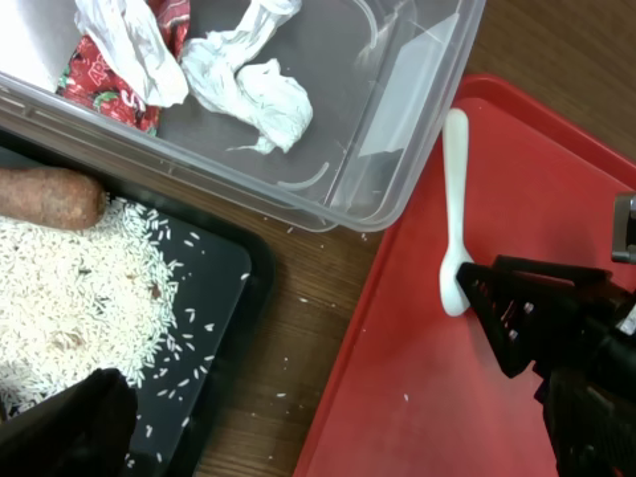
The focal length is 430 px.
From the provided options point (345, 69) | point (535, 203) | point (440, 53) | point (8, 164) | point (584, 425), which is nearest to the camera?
point (584, 425)

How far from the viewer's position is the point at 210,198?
0.931 ft

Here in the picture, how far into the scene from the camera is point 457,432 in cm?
33.8

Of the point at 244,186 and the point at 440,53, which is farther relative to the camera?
the point at 244,186

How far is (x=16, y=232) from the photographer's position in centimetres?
25.4

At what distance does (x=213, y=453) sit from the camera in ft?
0.953

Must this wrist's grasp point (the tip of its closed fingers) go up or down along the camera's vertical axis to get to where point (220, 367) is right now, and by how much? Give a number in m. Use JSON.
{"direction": "down", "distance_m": 0.051}

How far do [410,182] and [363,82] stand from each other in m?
0.131

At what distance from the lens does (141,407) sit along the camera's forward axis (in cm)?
27.5

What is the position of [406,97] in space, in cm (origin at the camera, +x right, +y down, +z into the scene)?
(5.0, -8.0, 24.2)

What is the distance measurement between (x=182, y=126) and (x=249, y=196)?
0.060m

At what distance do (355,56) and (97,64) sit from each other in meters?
0.163

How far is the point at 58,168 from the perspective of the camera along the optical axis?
0.792 feet

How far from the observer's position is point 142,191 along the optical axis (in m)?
0.269

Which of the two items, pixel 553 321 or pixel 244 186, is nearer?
pixel 553 321

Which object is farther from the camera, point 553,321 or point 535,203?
point 535,203

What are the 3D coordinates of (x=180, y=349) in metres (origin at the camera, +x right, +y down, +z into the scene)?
(-0.088, 0.071, 0.280)

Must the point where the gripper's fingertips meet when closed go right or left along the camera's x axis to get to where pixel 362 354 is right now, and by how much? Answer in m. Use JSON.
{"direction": "right", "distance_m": 0.029}

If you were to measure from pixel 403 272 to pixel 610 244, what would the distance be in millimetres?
206

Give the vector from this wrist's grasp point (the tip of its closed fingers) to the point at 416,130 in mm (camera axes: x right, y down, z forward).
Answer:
(45, -88, 116)

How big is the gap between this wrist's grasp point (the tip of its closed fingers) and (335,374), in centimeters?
22.2

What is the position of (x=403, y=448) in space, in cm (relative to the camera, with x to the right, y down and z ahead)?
(6.6, 16.1, 32.5)

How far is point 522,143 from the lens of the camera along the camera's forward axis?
34.2 cm

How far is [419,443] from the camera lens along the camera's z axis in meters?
0.329

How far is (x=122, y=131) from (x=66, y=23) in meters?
0.075

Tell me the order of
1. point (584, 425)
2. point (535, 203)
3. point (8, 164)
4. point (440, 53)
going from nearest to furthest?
point (584, 425) < point (440, 53) < point (8, 164) < point (535, 203)

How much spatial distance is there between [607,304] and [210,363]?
24.5 centimetres
